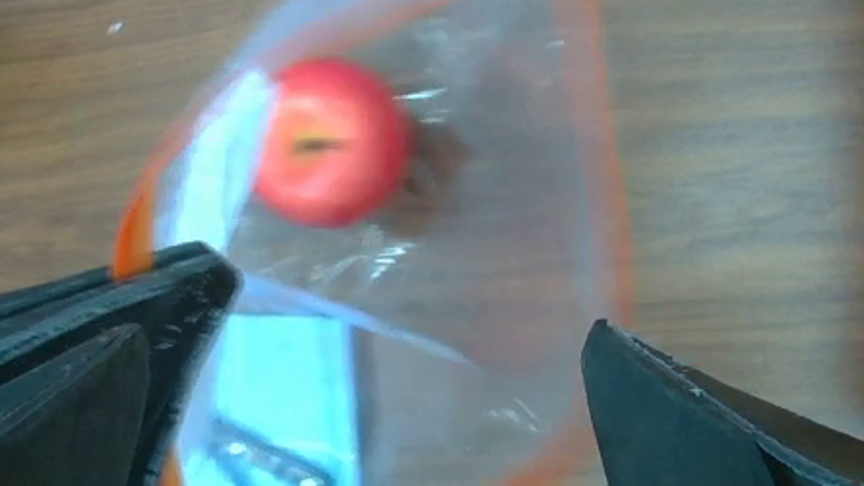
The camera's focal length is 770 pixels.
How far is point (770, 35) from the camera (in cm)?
33.3
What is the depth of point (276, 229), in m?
0.42
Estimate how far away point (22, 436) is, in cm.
9.7
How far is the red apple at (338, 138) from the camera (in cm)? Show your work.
Physical size ≈ 7.8 cm
Edge pixels: (321, 226), (353, 62)
Apparent size = √((353 - 321)² + (226 - 62)²) = 167 px
Depth = focal length × physical size / apparent size = 770 × 7.8 / 167 = 36.0 cm
